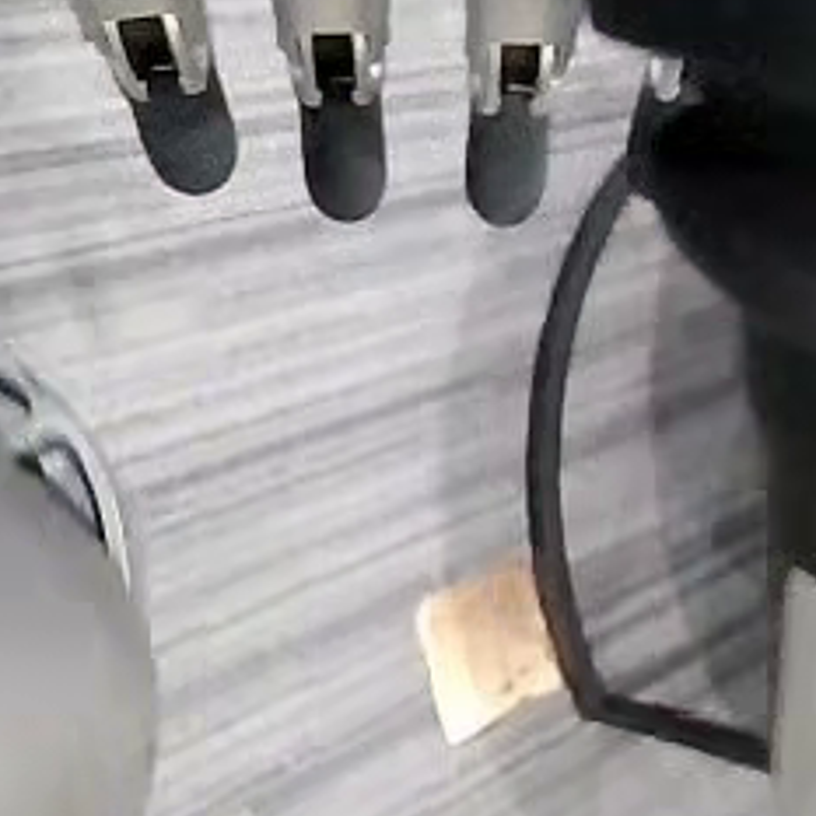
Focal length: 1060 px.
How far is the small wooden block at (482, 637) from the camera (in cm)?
79.7
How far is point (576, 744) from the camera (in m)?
0.808
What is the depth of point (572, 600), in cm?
74.9
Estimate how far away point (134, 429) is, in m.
0.613
